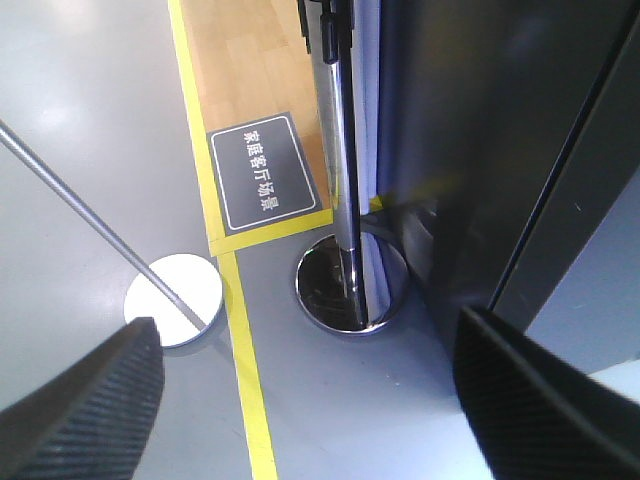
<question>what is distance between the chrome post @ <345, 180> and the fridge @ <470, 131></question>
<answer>0.293 m</answer>
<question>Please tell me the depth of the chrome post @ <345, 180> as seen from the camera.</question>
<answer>0.951 m</answer>
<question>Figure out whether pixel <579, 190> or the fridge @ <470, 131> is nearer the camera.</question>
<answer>pixel <579, 190></answer>
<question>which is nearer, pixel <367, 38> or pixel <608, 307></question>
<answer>pixel <608, 307></answer>
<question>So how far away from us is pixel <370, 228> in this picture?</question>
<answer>1.449 m</answer>
